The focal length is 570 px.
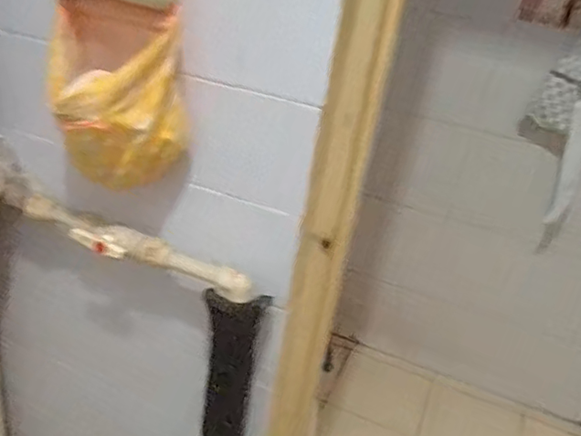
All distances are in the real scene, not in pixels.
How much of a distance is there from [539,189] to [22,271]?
1.46 m

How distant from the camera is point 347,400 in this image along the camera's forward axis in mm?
1899

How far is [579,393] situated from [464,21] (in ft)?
4.21

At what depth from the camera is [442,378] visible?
2.03 metres

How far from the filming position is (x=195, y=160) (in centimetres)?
82.6

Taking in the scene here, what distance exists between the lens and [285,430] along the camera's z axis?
1007mm

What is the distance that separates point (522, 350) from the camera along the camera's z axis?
78.50 inches

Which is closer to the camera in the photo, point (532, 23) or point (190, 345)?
point (190, 345)

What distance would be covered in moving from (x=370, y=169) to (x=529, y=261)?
1.927 feet

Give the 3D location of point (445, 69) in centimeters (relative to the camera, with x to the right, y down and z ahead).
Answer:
(47.4, -45.5, 179.6)

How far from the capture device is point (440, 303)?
2003 mm

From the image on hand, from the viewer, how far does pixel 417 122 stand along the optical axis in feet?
6.23

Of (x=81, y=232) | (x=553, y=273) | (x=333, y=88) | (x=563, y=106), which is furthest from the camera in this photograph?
(x=553, y=273)

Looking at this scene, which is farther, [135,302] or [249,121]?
[135,302]

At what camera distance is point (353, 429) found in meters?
1.84

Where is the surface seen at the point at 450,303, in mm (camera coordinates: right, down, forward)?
(544, 292, 1999)

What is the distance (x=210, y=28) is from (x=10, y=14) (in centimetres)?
32.8

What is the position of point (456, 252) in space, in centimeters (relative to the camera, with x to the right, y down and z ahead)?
(54.3, 11.4, 192.7)

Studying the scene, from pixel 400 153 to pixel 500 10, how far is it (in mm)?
524

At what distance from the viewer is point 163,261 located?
2.658ft

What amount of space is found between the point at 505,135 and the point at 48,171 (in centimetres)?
133.6

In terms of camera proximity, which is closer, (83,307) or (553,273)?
(83,307)

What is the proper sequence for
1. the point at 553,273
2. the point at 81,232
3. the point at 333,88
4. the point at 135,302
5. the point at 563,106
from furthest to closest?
the point at 553,273 > the point at 563,106 > the point at 135,302 > the point at 81,232 > the point at 333,88
